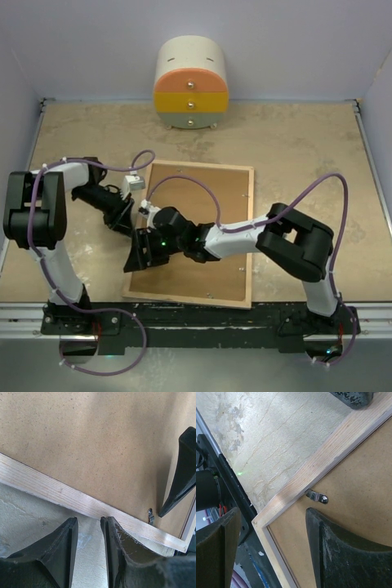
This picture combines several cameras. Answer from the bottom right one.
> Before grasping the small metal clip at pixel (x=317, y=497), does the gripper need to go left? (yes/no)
No
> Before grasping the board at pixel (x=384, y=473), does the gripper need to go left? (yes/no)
No
